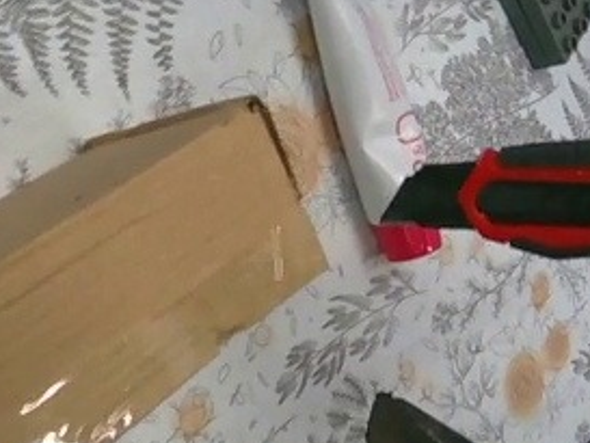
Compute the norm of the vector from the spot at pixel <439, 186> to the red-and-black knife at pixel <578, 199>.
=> Roughly 4 cm in a straight line.
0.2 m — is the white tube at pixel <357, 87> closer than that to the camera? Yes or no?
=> no
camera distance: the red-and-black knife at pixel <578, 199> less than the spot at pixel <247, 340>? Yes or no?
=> yes
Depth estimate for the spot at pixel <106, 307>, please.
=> 19 cm or so.
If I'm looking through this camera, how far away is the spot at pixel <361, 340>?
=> Roughly 40 cm.
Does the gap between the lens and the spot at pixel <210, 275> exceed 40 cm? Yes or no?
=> no
